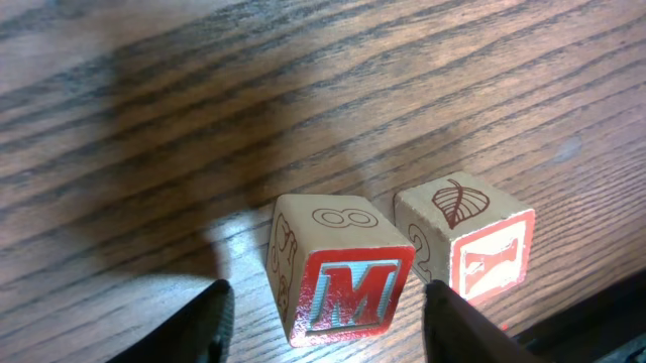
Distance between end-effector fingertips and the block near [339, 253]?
27 millimeters.
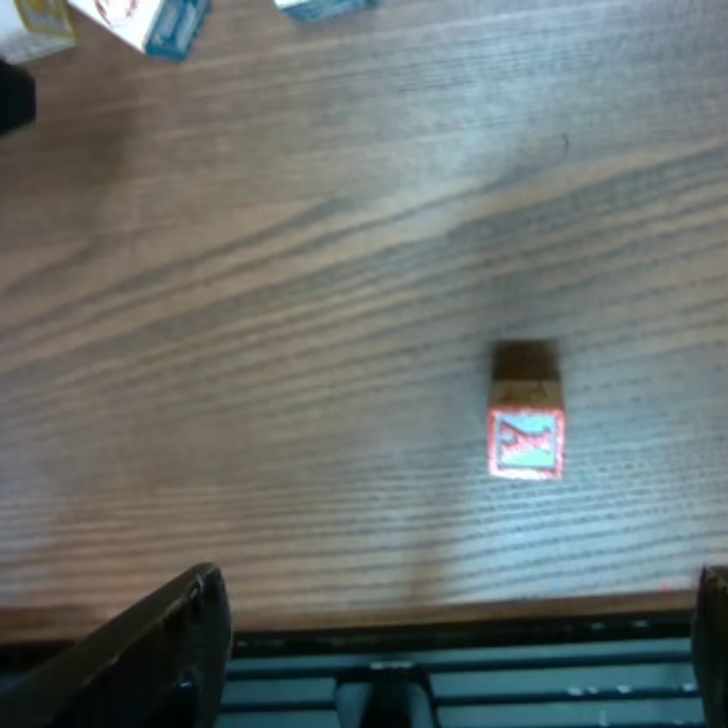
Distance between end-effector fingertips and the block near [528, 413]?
158 millimeters.
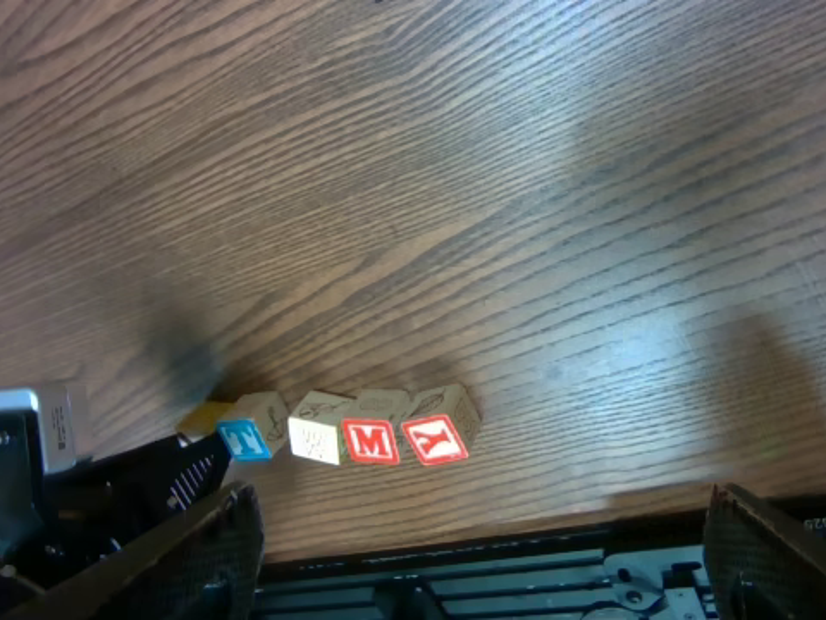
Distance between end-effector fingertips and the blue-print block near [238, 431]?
288 millimeters.
